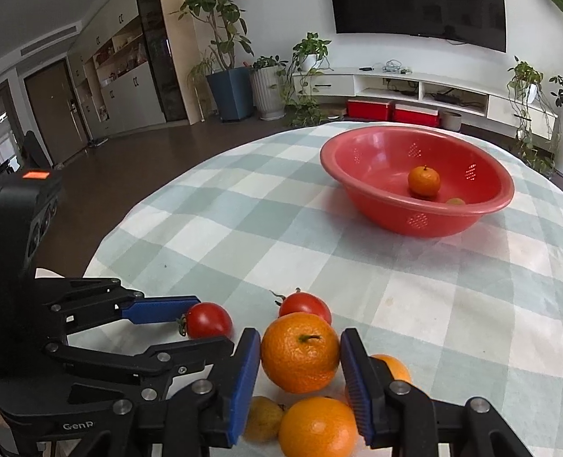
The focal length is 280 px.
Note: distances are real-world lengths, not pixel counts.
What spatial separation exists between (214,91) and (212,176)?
2.458 metres

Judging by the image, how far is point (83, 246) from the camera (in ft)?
4.630

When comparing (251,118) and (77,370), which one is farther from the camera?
(251,118)

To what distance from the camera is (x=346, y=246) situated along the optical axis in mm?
231

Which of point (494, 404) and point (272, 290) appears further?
point (272, 290)

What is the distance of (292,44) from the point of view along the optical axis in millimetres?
2022

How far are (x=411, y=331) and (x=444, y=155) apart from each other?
0.231 metres

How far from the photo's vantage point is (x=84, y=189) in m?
2.272

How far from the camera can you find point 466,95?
4.996 feet

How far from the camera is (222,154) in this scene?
18.25 inches

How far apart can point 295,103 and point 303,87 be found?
6.44 inches

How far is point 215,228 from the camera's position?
28.2cm

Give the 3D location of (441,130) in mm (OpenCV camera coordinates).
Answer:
(305, -204, 449)

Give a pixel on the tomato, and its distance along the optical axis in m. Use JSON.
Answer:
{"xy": [208, 319], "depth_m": 0.163}

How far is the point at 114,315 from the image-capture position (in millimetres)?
156

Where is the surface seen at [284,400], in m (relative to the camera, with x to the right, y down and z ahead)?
(0.000, 0.099, 0.137)

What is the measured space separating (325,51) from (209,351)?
7.797 feet

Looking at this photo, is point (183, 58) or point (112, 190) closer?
point (112, 190)
